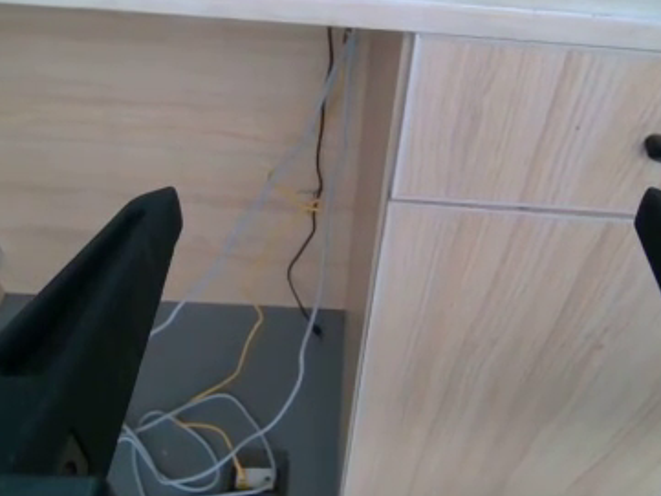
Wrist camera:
The distance from the camera to the surface at 293,284 is 124.9cm.
From where the picture was taken, the surface at 574,37 is about 32.4cm away.
The estimated depth of the surface at 451,251 from the camera is 47.0cm.
